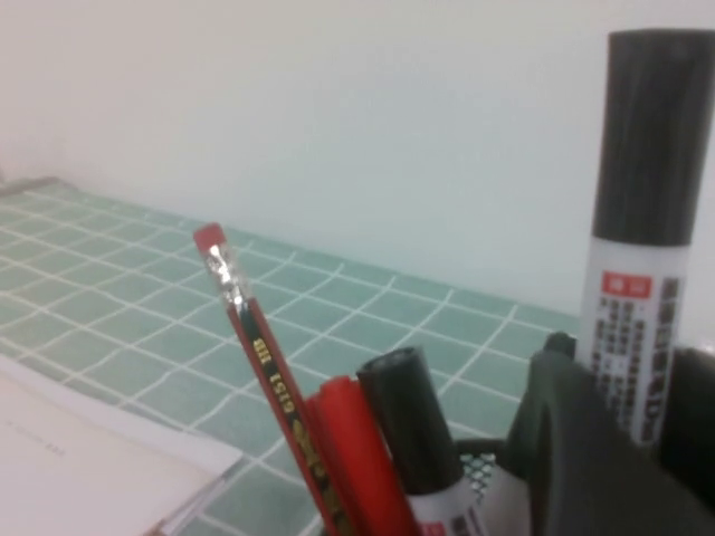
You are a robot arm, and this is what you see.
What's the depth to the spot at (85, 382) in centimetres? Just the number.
43.2

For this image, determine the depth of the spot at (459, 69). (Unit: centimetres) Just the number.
47.7

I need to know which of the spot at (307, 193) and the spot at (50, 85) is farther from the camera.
spot at (50, 85)

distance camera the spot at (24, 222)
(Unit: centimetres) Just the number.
74.0

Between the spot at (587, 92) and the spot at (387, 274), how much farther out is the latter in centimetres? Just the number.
14.8

